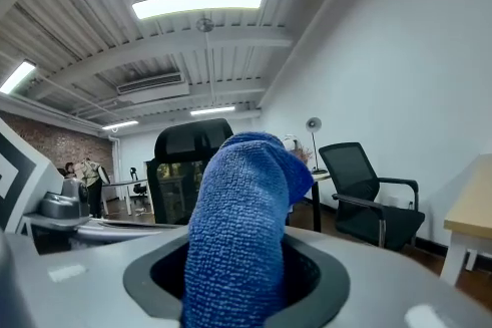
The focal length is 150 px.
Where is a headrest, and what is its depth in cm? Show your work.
Location: (191, 141)
Edges: (190, 124), (196, 160)
Span in pixels = √((196 − 190)² + (160 − 124)²) = 36 px
Physical span ≈ 15.2 cm
Depth = focal length × physical span / span in pixels = 150 × 15.2 / 36 = 63.3 cm
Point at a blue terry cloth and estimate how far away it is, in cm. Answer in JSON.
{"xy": [240, 170], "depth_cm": 7.8}
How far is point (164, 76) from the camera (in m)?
2.671
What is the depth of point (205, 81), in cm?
362.0
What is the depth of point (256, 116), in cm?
487.9
